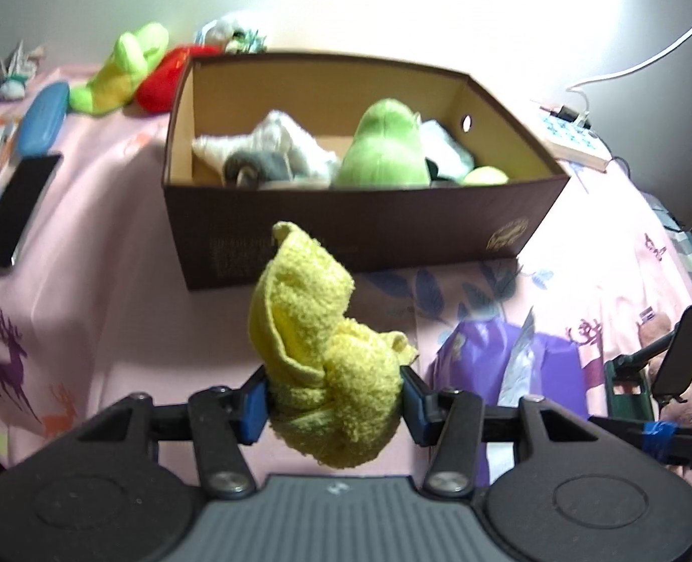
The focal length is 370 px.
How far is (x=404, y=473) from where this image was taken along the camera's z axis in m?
0.230

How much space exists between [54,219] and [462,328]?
0.402 metres

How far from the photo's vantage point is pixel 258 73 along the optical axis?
0.342 m

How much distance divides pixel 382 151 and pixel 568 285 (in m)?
0.260

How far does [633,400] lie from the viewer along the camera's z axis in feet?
0.937

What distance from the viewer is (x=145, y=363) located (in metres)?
0.242

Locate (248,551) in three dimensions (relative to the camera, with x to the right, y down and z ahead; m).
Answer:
(-0.015, 0.041, 0.044)

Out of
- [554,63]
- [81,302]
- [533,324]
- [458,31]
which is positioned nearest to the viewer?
[533,324]

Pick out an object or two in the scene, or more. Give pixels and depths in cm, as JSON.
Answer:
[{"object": "grey-white plush", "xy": [273, 148], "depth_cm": 32.3}, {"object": "pink bedsheet", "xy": [102, 250], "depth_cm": 30.2}, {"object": "green plush", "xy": [387, 148], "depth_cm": 28.8}, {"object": "yellow towel", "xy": [325, 349], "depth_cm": 12.4}]

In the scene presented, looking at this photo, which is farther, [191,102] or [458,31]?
[458,31]

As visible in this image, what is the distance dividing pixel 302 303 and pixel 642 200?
0.723 m

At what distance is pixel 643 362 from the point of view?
282 mm

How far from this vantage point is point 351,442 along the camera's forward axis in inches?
4.78

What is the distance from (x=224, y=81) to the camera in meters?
0.336

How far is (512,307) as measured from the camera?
336 mm

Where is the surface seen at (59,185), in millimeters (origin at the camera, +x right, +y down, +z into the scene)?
(-335, -113, 333)

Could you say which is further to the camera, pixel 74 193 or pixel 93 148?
pixel 93 148

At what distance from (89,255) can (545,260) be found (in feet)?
1.573
